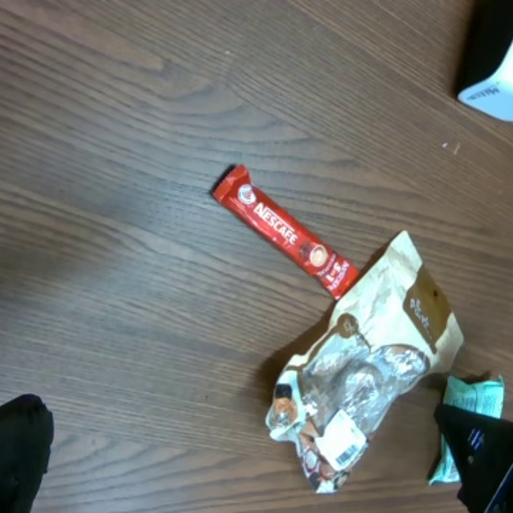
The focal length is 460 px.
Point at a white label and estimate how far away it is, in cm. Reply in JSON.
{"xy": [342, 441], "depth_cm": 41.7}
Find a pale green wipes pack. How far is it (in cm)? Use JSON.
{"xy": [476, 398], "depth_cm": 49.5}
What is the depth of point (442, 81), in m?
0.451
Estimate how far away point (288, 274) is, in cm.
40.4
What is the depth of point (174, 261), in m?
0.359
